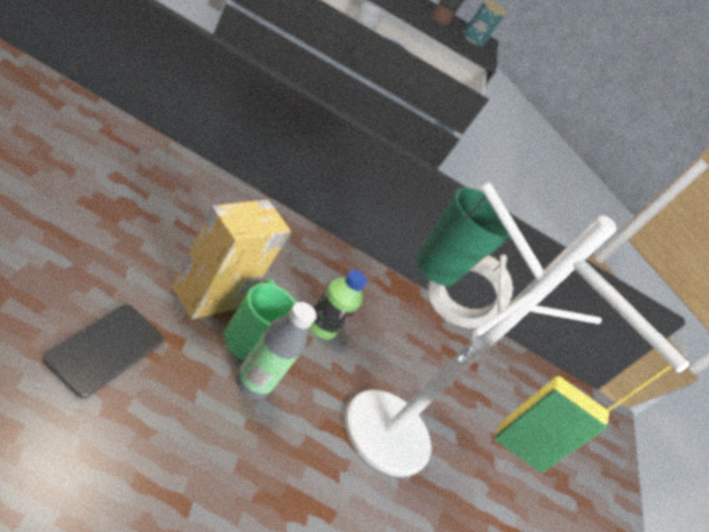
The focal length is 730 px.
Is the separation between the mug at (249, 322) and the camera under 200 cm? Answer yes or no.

yes

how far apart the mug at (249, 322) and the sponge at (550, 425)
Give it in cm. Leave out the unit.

39.7

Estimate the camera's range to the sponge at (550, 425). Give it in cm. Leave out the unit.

80.8

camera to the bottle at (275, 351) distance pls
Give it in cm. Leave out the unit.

91.4

